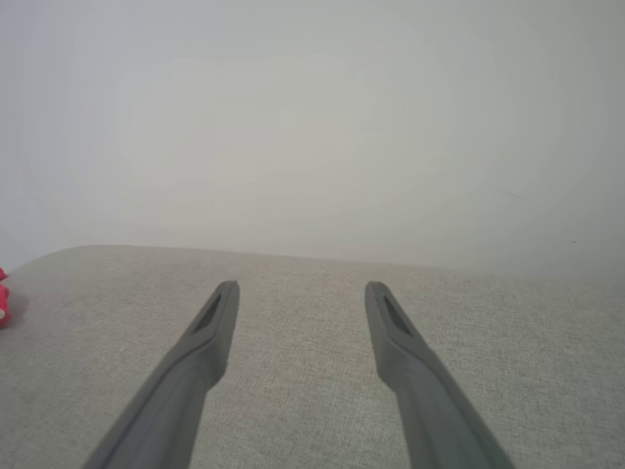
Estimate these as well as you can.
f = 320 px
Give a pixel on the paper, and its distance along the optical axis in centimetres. This photo doesn't show any paper.
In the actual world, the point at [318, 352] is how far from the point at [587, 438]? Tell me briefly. Looks like 15.9 cm.
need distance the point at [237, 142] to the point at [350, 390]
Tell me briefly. About 39.5 cm.
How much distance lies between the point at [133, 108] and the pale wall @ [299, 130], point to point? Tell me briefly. It's about 29.1 cm.
